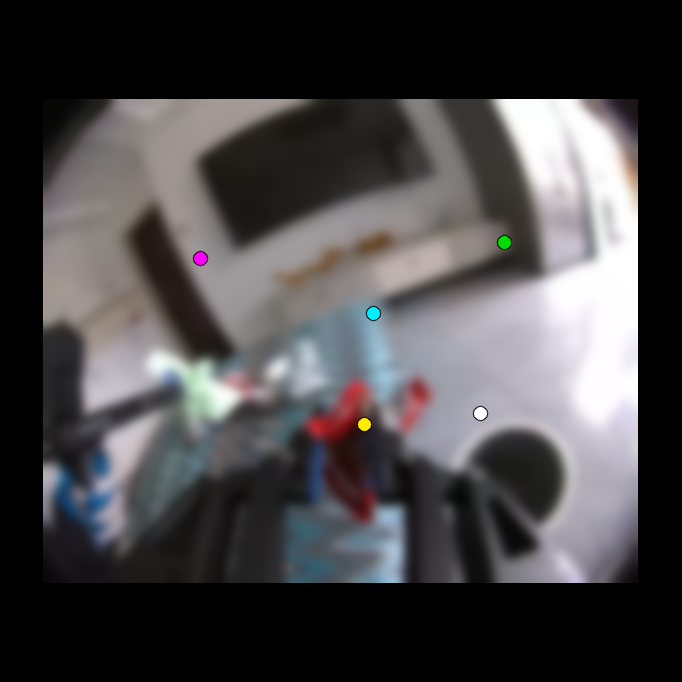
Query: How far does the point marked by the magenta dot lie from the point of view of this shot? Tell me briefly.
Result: Somewhere near 142.9 centimetres.
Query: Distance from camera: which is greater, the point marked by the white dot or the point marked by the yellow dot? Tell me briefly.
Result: I think the point marked by the white dot.
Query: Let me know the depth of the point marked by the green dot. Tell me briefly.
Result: 126.7 centimetres.
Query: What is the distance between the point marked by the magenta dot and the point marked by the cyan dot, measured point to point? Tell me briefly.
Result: Roughly 165.4 centimetres in a straight line.
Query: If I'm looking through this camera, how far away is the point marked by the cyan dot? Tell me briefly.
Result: 48.1 centimetres from the camera.
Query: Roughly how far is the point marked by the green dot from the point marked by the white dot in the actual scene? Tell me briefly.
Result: They're about 139.8 centimetres apart.
